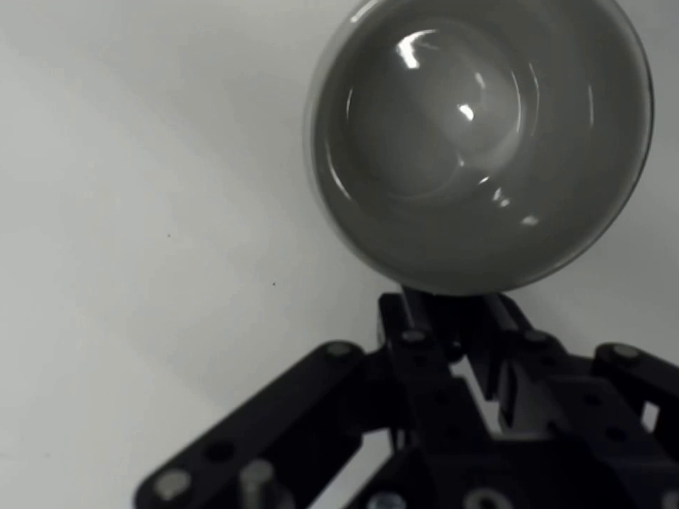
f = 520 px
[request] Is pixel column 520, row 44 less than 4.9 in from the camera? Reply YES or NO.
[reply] NO
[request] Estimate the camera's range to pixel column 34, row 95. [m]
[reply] 0.231
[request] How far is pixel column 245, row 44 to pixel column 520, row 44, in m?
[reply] 0.114
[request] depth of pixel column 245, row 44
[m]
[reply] 0.225
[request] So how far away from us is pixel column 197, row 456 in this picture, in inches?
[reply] 3.6
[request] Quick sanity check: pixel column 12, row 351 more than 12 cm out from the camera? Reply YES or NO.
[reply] YES
